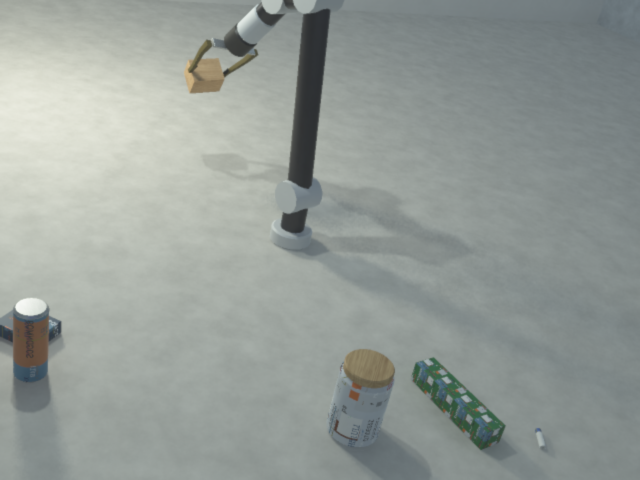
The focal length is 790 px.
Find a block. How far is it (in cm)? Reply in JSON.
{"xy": [204, 76], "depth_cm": 188.9}
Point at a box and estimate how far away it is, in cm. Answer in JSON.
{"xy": [458, 403], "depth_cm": 136.5}
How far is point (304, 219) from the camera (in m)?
1.78
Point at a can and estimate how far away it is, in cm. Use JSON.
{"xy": [30, 340], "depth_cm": 122.8}
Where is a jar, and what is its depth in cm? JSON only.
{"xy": [360, 398], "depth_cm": 122.9}
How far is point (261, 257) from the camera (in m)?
1.73
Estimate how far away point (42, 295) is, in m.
1.48
